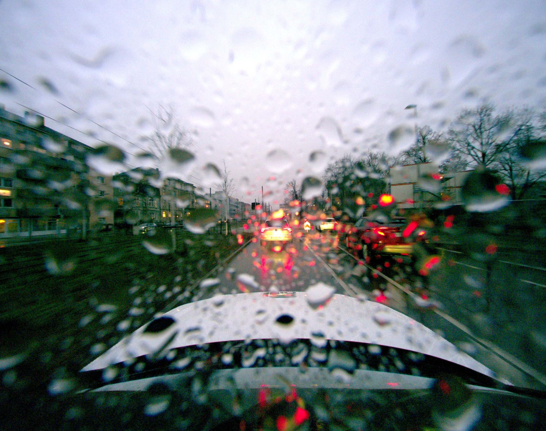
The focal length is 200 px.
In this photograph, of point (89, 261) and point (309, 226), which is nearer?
point (89, 261)

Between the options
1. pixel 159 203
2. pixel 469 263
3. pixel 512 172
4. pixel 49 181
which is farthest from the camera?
pixel 159 203

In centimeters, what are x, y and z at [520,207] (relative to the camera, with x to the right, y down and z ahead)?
(1635, -46, 1369)

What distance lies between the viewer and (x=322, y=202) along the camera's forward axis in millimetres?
18181

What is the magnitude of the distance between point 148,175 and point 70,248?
5982 cm

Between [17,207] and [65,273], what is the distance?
126 feet

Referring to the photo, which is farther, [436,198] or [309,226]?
[436,198]

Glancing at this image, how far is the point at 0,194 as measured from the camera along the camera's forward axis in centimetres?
2724

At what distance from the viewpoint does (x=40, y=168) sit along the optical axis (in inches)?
1275

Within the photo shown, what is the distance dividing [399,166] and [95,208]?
5543 cm

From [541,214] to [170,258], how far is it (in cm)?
2102

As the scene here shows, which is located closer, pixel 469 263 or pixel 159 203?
pixel 469 263

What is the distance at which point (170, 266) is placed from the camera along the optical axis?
639 centimetres

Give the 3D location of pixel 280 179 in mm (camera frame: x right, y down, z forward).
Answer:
(505, -5373, 31756)

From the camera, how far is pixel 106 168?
141 ft

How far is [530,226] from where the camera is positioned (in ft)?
43.5

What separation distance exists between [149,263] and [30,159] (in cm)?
4056

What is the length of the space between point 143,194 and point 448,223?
6488cm

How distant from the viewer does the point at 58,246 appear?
14.0 meters

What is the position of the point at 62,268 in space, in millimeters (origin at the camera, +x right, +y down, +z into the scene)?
(-7538, 1865, 7189)

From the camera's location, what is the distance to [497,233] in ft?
49.8

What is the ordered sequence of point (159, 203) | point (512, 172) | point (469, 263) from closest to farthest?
point (469, 263) < point (512, 172) < point (159, 203)

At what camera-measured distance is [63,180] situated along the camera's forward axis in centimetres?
3396
